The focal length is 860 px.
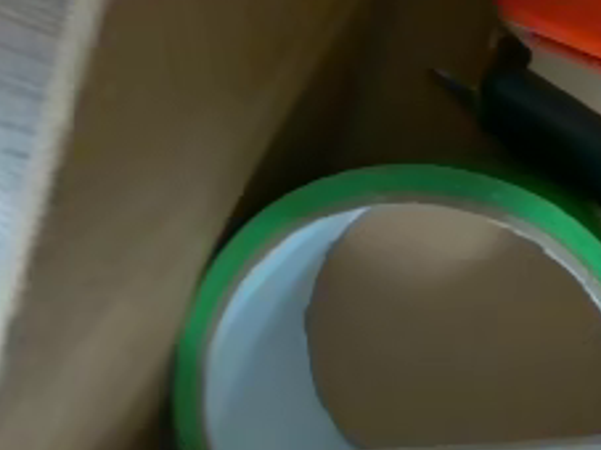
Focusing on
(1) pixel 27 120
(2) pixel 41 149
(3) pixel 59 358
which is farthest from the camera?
(1) pixel 27 120

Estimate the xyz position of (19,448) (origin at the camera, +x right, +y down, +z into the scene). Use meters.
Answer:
(-0.038, 0.031, 0.123)

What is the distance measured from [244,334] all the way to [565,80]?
0.077 meters

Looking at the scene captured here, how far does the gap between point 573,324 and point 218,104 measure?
9.3cm

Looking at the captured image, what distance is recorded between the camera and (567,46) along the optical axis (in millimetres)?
150

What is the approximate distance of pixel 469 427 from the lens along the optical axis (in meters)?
0.193

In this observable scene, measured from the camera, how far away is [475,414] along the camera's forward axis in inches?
7.54

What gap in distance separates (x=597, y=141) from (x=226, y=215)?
66 mm

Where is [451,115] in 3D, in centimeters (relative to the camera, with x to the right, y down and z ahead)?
(3.2, -2.3, 18.0)

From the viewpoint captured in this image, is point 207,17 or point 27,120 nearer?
point 207,17

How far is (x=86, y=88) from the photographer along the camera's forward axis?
0.099 m

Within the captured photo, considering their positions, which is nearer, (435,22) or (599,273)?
(599,273)

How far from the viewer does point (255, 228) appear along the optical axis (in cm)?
15.1

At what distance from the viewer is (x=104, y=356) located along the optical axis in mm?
134

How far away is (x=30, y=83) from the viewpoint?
0.726 ft

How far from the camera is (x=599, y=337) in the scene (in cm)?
17.7

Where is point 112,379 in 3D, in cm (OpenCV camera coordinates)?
(-2.9, 2.5, 14.1)

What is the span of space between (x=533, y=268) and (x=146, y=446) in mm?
86

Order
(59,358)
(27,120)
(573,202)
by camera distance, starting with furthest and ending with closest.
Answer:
(27,120) > (573,202) > (59,358)

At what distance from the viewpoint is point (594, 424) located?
181 mm

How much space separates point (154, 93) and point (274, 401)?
9.3 cm

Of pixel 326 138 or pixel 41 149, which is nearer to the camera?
pixel 41 149

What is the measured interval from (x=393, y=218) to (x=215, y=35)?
0.080 m
